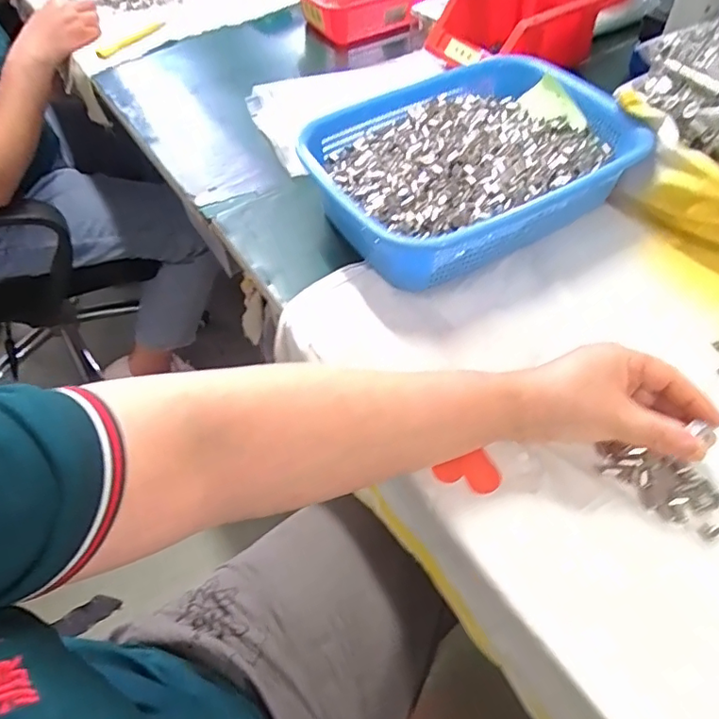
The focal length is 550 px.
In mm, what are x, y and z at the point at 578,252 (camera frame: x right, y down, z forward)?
(193, -94, 484)

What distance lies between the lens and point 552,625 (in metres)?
0.318

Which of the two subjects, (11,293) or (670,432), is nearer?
(670,432)

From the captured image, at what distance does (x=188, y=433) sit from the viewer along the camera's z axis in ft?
0.896

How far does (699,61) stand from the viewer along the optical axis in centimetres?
45.8

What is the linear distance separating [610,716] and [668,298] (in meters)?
0.312

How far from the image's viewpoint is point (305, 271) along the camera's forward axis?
56.4 centimetres

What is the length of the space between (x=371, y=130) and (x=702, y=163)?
11.17 inches

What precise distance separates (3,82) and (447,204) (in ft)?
2.268

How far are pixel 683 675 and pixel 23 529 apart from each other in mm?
334

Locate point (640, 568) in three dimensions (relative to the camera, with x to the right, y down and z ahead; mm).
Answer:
(169, 126, 331)

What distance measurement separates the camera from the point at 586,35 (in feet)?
2.142

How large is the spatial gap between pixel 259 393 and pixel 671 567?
26.6 cm

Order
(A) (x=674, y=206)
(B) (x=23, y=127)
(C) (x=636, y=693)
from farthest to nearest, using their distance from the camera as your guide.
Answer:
(B) (x=23, y=127)
(A) (x=674, y=206)
(C) (x=636, y=693)

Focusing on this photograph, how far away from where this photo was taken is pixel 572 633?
0.316 meters

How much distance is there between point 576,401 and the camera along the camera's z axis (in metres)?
0.322

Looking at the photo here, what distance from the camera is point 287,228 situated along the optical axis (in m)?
0.539

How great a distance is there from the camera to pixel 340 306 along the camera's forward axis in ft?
1.528

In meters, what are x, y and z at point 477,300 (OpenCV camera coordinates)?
(0.099, -0.049, 0.457)

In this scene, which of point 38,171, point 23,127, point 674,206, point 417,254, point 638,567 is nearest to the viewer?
point 638,567

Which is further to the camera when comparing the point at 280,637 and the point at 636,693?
the point at 280,637

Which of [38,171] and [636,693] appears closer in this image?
[636,693]

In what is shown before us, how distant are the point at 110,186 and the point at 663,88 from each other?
90.6cm
